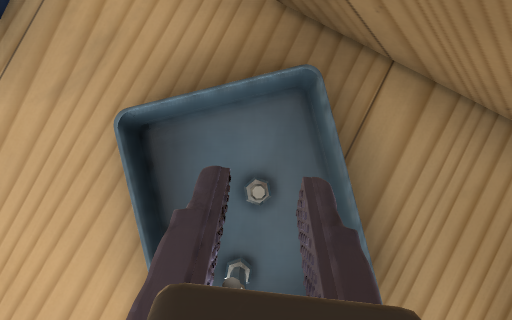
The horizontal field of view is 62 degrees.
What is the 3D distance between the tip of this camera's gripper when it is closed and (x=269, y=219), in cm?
11.6

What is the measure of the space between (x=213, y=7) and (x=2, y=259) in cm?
21.8

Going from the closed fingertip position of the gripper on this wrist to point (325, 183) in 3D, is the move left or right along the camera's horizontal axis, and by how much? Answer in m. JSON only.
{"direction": "right", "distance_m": 0.023}

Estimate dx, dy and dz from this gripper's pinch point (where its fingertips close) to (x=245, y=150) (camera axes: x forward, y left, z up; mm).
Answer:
(114, 10, 18)

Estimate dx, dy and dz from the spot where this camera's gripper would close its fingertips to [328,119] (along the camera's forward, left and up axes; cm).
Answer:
(7.0, -3.7, 3.5)

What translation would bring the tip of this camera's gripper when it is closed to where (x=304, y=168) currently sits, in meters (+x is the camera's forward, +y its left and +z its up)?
(0.115, -0.029, 0.007)

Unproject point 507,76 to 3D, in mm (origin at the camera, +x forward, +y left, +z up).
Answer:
(237, -140, 47)

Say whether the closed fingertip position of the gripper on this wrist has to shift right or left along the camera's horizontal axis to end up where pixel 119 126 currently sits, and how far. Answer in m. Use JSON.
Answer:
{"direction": "left", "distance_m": 0.079}

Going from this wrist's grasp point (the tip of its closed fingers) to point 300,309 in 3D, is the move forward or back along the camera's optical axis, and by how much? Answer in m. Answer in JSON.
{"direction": "back", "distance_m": 0.121}

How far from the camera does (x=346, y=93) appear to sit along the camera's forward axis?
28.9 cm

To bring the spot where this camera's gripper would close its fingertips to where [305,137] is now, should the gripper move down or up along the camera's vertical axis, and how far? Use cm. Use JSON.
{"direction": "up", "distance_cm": 2.7}

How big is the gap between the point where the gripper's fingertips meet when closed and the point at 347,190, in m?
0.08

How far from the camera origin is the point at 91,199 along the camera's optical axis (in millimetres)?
282

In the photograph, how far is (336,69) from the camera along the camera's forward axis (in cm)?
28.9

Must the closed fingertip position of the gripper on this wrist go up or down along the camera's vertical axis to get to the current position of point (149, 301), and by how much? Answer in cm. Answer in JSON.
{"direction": "down", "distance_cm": 1.8}

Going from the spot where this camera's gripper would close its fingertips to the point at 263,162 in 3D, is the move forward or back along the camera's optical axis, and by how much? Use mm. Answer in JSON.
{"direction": "forward", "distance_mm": 114}

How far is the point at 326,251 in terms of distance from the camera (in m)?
0.12

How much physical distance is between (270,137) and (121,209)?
110mm

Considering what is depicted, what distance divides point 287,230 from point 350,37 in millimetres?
136

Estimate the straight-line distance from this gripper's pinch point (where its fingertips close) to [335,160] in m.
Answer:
0.09
